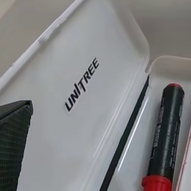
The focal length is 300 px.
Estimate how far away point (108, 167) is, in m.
0.212
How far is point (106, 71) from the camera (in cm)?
23.9
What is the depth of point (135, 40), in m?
0.283
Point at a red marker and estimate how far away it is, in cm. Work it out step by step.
Pixel: (160, 155)
Edge pixels: (151, 157), (175, 160)
Size in the image = sqrt((175 - 151)**2 + (160 - 157)**2) = 24 px
True size ~ 1.7 cm
Depth = focal length * true size / size in the image = 300 * 1.7 / 24 = 21.2 cm
